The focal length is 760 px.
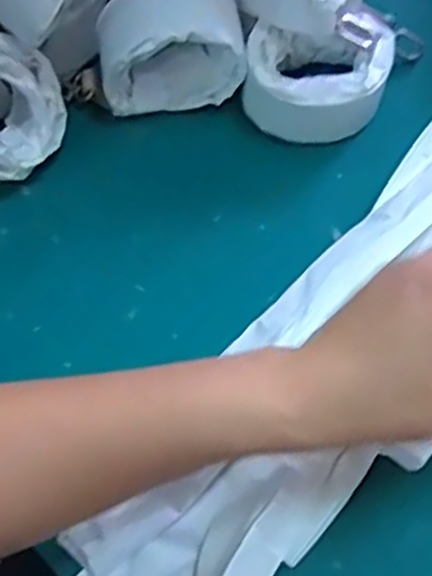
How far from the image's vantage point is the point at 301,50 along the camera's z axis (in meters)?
0.562

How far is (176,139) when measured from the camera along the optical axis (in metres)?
0.553

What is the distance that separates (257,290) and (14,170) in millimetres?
184

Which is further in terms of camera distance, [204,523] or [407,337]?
[204,523]

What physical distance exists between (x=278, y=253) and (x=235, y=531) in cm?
19.7

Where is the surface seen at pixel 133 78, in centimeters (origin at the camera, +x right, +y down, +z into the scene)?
(-6.0, -14.9, 54.5)

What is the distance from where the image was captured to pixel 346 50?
57.0cm

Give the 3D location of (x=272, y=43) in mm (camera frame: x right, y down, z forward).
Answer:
(39, -170, 535)

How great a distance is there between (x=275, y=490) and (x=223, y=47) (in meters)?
0.294

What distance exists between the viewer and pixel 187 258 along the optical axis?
513 mm

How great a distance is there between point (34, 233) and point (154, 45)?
0.488ft

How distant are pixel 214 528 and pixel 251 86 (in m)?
0.306

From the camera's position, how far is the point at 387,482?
0.440m

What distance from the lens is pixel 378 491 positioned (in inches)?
17.25

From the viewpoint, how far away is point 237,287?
1.668ft

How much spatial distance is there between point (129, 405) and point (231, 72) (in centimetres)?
30.7

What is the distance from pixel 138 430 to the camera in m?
0.308

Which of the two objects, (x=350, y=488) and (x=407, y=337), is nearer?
(x=407, y=337)

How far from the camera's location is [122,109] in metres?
0.548

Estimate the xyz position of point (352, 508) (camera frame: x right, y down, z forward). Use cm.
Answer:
(7.7, 12.6, 43.4)
